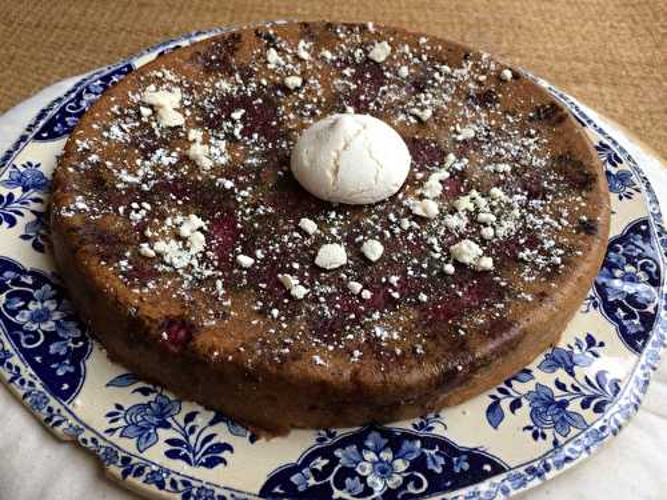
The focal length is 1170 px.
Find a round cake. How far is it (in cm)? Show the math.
Position in the image: (315, 263)
Edge pixels: (51, 223), (607, 223)
Size in the image = 607 - 51 = 556 px
Actual size ≈ 23.2 cm
Distance = focal length · actual size / size in the image = 1170 · 23.2 / 556 = 48.8 cm
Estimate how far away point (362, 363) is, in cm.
44.8
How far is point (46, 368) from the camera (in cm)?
47.0
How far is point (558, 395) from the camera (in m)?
0.48
